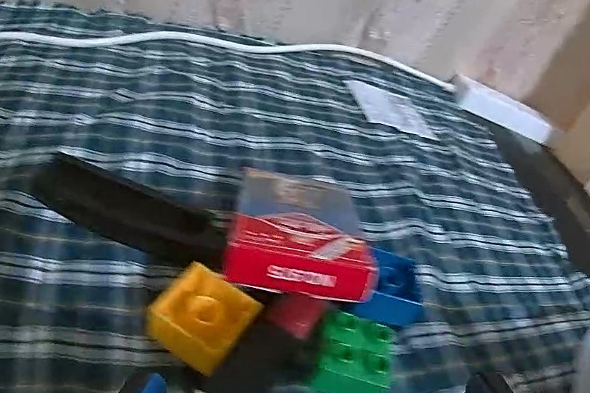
### How far apart, point to point, are the green studded plastic block at <354, 362> and the blue block at <394, 304>? Roughly is fine.
about 43 mm

### Between the blue block at <394, 304> and the hollow yellow plastic building block at <201, 313>, which is nearer the lens?
the hollow yellow plastic building block

### the hollow yellow plastic building block at <201, 313> how wide
Roughly is fine.
about 34 mm

